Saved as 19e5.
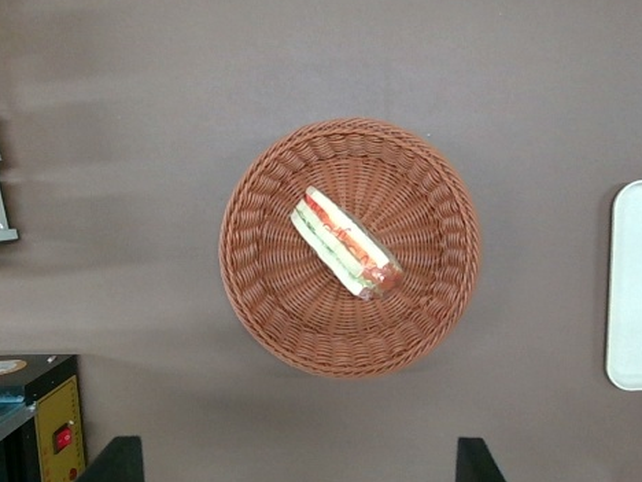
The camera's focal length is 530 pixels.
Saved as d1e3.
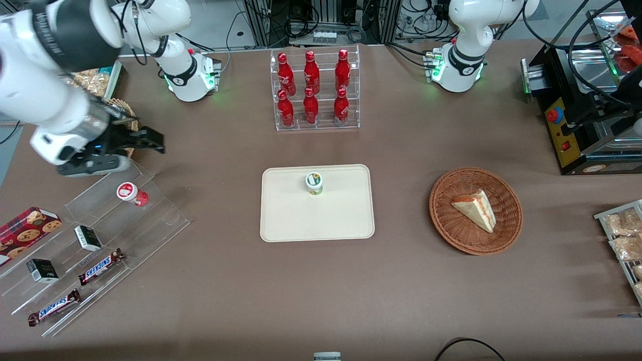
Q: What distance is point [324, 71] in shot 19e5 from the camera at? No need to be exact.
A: 24 inches
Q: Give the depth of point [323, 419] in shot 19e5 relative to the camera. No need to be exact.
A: 25 inches
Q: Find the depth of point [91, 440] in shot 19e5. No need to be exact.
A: 26 inches
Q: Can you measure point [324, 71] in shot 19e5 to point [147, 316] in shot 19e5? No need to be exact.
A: 14 inches
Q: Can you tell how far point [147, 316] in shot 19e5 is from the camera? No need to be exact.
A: 25 inches
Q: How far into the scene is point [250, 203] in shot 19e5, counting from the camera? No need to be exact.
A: 23 inches
